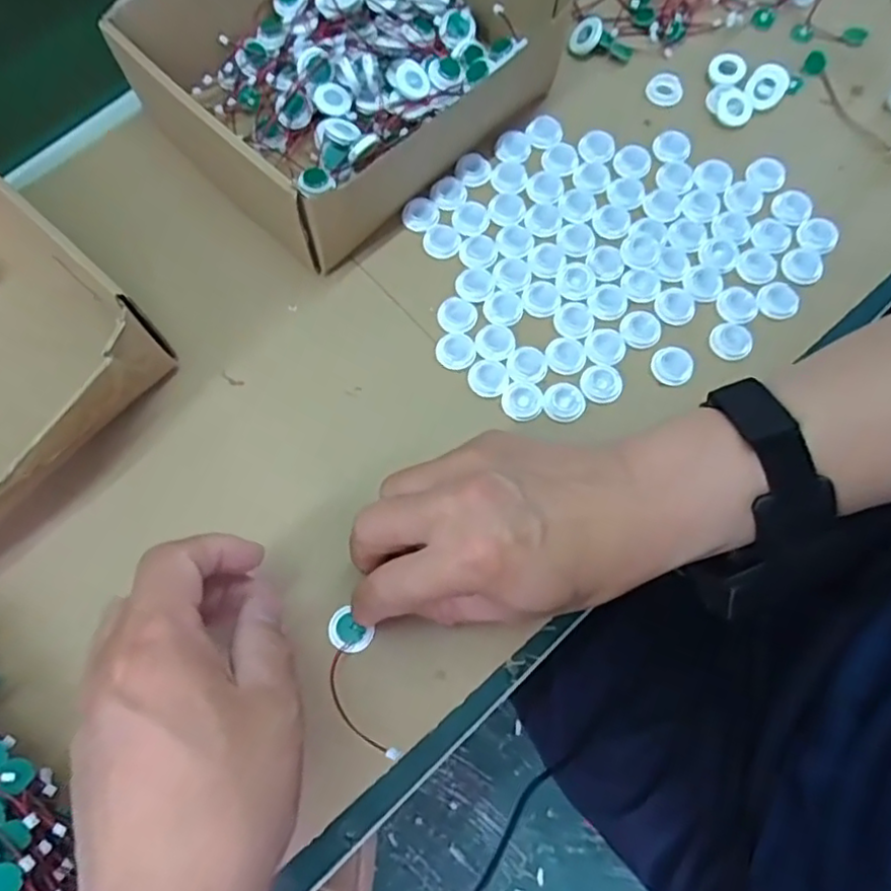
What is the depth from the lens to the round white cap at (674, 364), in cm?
36.5
